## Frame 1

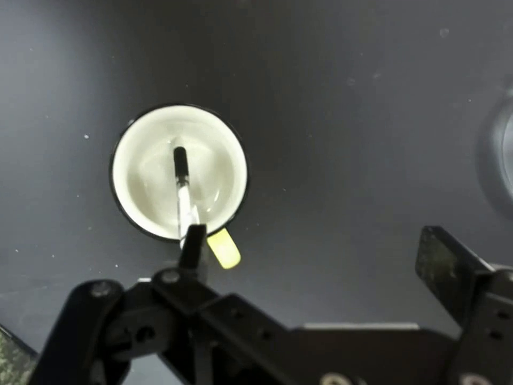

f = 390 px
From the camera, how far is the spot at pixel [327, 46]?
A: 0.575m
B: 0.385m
B
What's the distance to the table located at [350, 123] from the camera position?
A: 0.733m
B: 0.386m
B
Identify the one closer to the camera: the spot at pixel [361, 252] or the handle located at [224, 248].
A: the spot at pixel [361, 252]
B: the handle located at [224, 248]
B
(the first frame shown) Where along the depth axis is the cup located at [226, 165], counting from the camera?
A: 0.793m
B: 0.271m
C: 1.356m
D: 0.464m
B
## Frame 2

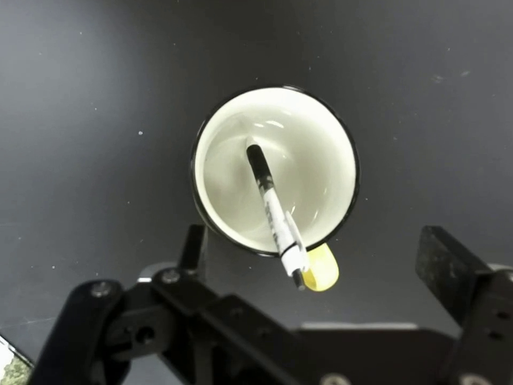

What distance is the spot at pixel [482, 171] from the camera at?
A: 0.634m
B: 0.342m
B
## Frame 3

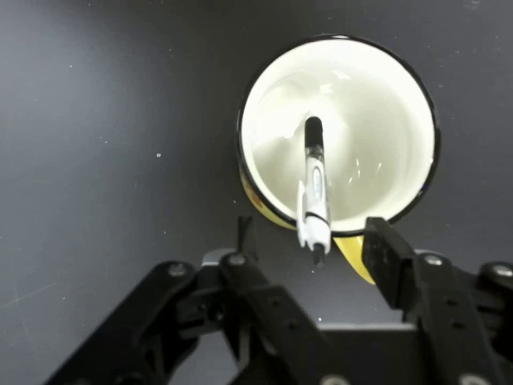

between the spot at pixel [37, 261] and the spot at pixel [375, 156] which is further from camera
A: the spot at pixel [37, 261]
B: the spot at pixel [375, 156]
A
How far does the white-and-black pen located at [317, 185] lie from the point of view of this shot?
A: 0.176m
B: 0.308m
A
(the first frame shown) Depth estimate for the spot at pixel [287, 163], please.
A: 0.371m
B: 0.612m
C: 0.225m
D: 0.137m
A
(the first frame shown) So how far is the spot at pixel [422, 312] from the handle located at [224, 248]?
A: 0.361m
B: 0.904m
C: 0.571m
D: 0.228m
D
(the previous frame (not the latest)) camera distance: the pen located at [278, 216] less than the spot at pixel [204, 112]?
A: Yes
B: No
A
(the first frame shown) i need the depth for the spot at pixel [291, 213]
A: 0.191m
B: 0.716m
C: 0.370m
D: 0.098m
C
